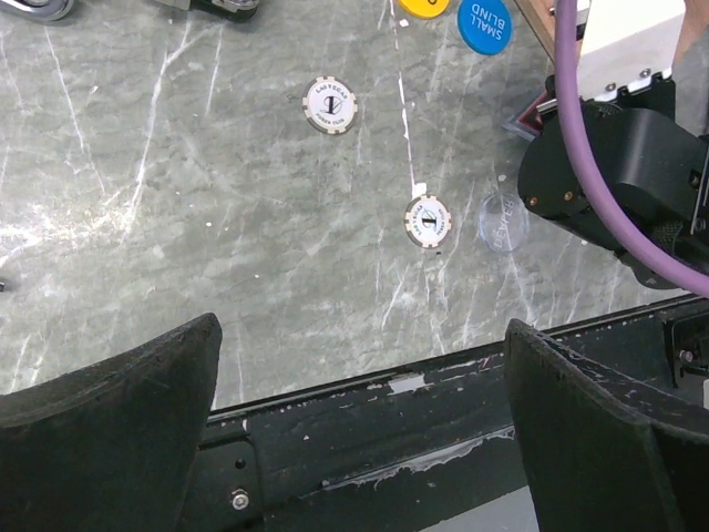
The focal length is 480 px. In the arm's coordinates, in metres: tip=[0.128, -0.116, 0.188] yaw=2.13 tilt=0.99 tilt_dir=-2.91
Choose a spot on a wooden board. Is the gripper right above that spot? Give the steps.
Wooden board: at (543, 21)
Spot straight below the gripper: (248, 301)
Gap right in the picture ≈ 0.234 m
Gap up in the picture ≈ 0.234 m
Picture right, in the arm's axes = (cos(yaw), sin(yaw)) = (cos(2.13), sin(2.13)) = (-0.531, 0.848)
Picture up, in the arm's axes = (-sin(yaw), cos(yaw)) = (-0.848, -0.531)
Move = gap right · picture right + gap up · picture up = 0.234 · (-0.531, 0.848) + 0.234 · (-0.848, -0.531) = (-0.323, 0.074) m
New position = tip + move = (0.128, -0.116) + (-0.323, 0.074) = (-0.195, -0.042) m
Length of the move = √((-0.323)² + 0.074²) = 0.331 m
Lined up (within 0.02 m)? 0.331 ≥ 0.02, so no
